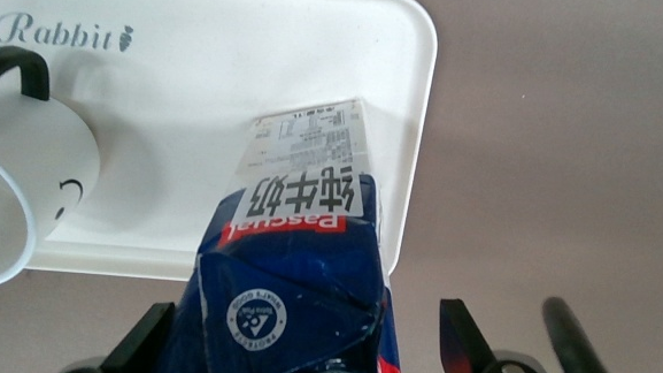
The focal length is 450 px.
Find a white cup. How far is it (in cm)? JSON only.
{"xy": [32, 160], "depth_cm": 23.5}
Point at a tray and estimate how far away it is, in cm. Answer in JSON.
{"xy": [168, 58], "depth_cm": 28.0}
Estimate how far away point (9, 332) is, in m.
0.365
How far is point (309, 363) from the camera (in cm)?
10.7
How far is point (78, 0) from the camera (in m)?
0.266
